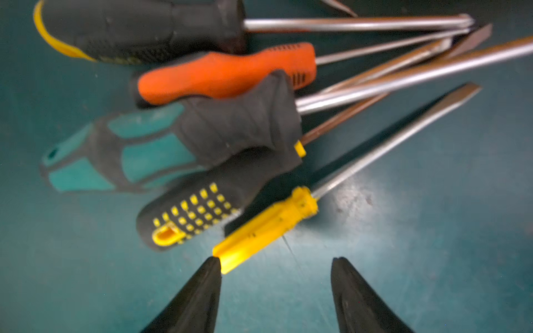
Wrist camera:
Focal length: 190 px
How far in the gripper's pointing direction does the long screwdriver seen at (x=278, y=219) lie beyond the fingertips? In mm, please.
14 mm
